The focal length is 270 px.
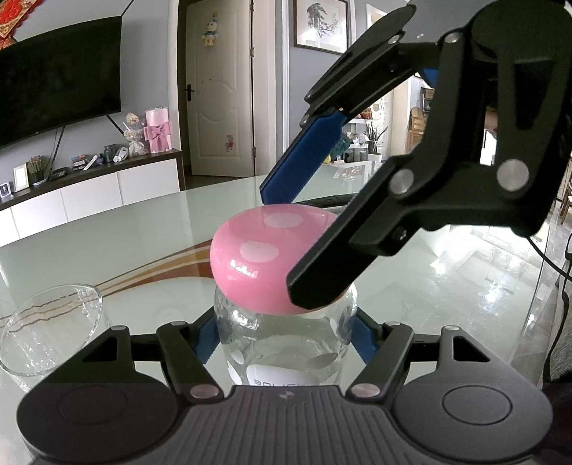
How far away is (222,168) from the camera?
3.474 meters

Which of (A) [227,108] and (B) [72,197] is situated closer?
(B) [72,197]

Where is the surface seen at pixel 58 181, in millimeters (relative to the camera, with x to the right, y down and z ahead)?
(-1667, -396, 1504)

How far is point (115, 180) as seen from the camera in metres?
1.753

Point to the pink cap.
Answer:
(261, 257)

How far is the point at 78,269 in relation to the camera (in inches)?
15.91

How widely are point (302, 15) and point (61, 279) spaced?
10.113 feet

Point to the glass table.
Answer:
(136, 242)

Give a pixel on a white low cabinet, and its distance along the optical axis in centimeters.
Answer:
(81,197), 160.8 centimeters

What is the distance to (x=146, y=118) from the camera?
6.556 ft

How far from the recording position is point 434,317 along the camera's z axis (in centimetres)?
32.0

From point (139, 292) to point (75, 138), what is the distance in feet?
7.462

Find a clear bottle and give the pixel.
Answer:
(283,352)

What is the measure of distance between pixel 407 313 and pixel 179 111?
10.299ft

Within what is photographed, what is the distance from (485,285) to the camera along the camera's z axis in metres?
0.384

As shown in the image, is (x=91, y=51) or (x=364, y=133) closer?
(x=91, y=51)

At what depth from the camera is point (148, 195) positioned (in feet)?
6.405

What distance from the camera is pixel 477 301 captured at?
349 mm

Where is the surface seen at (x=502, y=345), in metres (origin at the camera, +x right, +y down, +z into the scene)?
(0.290, 0.145, 0.262)

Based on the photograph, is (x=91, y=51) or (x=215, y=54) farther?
(x=215, y=54)

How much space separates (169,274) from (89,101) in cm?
216.7
